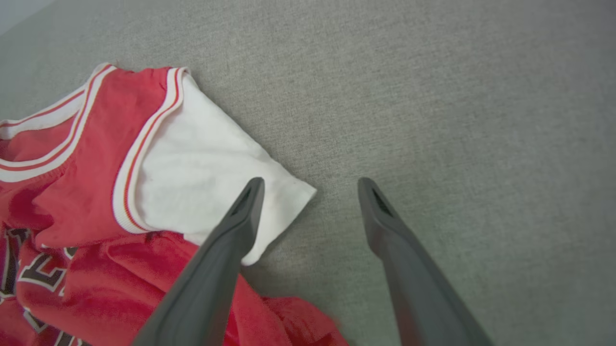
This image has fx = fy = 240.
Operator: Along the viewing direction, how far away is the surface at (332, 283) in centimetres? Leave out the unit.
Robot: 13.3
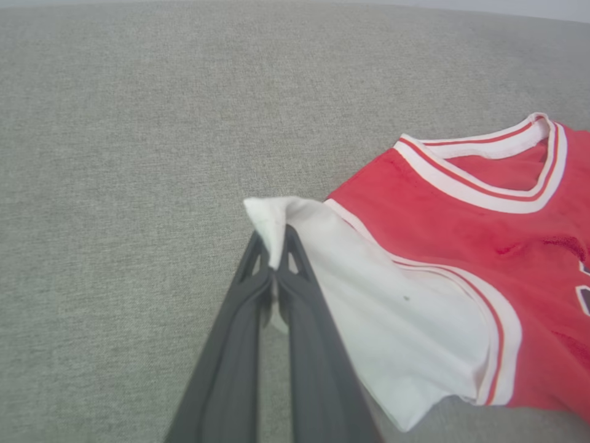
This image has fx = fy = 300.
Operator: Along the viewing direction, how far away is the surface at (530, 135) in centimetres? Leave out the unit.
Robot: 24.9
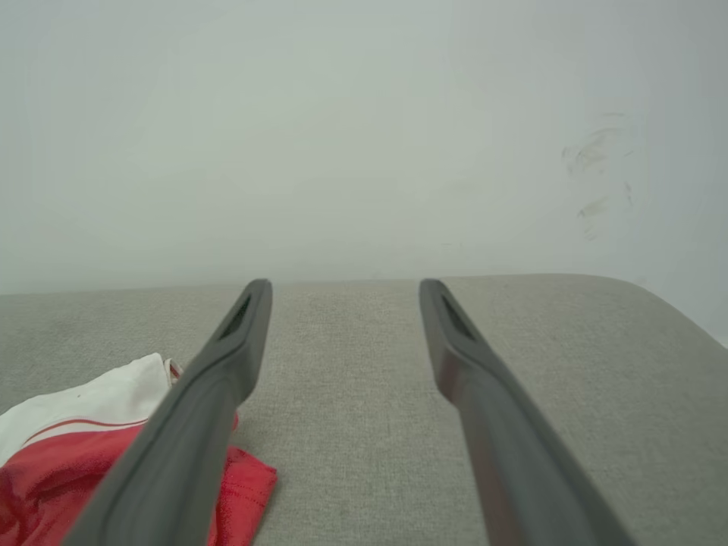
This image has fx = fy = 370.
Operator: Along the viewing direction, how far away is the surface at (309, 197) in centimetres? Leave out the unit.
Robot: 60.6
